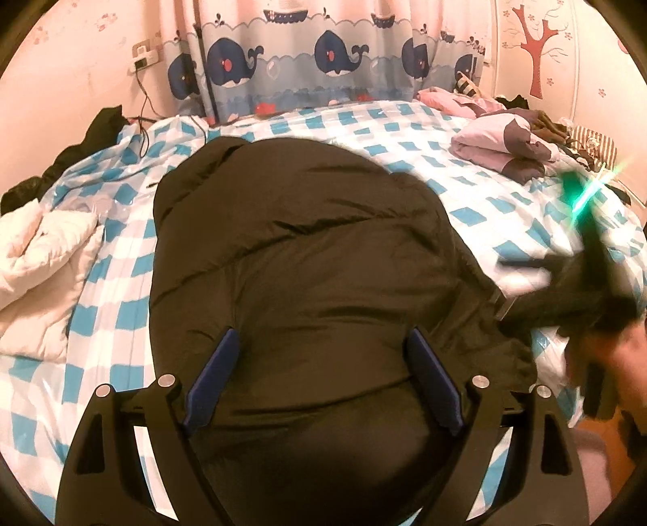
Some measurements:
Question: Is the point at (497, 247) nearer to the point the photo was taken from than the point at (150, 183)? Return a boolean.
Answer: True

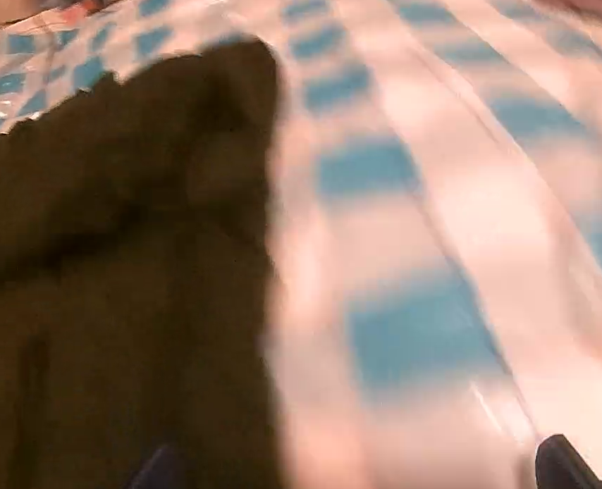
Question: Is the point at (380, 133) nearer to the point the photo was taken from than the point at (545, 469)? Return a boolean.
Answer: False

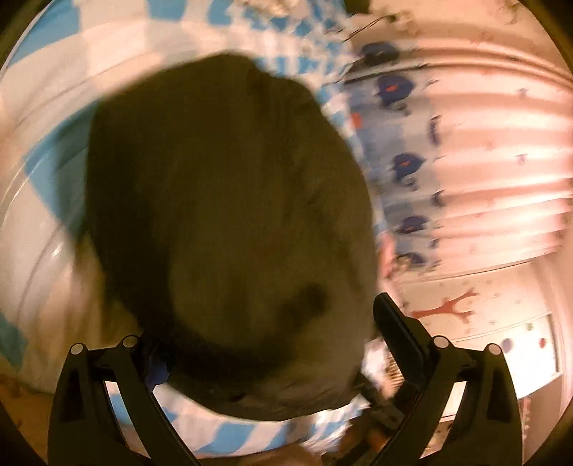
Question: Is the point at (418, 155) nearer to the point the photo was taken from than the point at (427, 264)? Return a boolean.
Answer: True

